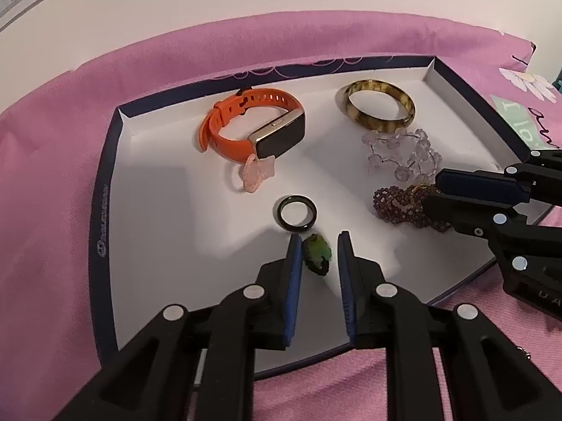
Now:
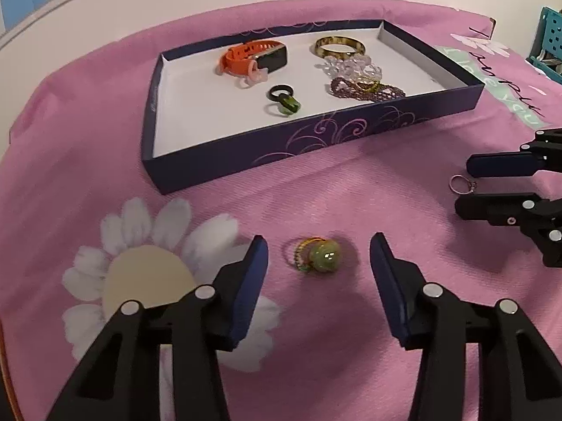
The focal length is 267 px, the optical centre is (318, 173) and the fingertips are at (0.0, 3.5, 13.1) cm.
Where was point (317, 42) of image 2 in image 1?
[347, 91]
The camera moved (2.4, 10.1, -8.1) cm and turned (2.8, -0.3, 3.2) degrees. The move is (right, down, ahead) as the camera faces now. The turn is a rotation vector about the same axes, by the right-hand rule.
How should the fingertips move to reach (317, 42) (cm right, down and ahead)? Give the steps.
In image 1: (347, 91)
Lens distortion: too large to triangulate
Estimated depth ≈ 30.0 cm
Right of the camera ≈ -0.1 cm
Down from the camera ≈ -16.0 cm
Offset = (right, down, depth) - fingertips = (-0.1, -16.0, 30.0) - (0.0, 3.5, 13.1) = (-0.1, -19.5, 16.9) cm
If I closed now, would that point be between the fingertips? no
